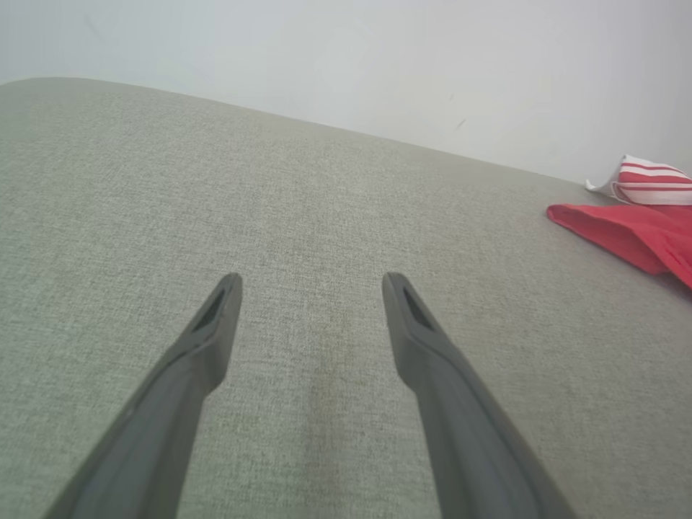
excess range of the garment at (682, 237) relative to pixel (569, 453) = 0.118 m.
excess range of pixel (95, 166) relative to pixel (313, 373) = 0.065 m.
excess range of pixel (226, 30) relative to pixel (664, 305) = 0.226 m.
pixel (78, 360) observed depth = 0.131 m.
